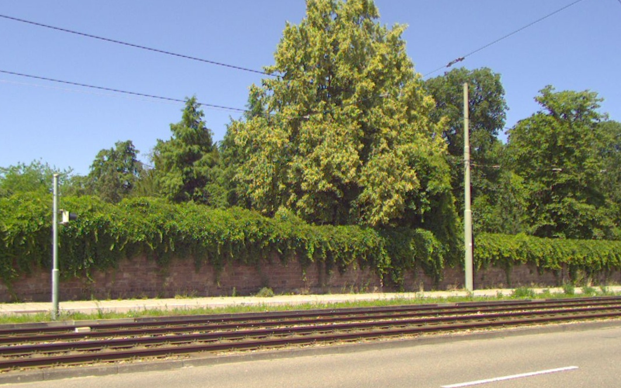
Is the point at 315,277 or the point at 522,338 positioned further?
the point at 315,277

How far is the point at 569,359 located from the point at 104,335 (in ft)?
25.8

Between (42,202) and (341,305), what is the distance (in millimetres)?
10445

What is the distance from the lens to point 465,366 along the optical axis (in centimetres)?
823

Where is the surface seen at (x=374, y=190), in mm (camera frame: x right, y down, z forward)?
(2956, -115, 27919)

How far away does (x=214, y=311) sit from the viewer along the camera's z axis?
1611cm

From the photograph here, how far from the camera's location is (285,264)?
24.7 meters

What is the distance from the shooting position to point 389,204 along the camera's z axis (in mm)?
27415

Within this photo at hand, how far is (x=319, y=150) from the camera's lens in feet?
91.0

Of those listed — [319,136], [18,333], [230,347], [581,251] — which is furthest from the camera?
[581,251]

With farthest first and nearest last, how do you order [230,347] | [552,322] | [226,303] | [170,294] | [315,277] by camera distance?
[315,277] > [170,294] > [226,303] > [552,322] > [230,347]

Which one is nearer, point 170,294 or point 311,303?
point 311,303

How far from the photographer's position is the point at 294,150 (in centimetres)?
2898

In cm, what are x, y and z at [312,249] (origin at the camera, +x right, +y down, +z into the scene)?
(5, 232, 2526)

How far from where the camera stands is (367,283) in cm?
2754

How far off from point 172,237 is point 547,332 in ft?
43.0

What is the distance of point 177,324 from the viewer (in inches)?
508

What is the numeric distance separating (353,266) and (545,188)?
2467 cm

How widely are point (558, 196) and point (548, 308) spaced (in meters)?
26.2

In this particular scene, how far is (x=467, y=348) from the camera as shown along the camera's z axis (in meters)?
10.1

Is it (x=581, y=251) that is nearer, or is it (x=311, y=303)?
(x=311, y=303)

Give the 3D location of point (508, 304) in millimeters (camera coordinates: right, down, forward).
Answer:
(6875, 3745, 20932)

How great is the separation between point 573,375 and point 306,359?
137 inches
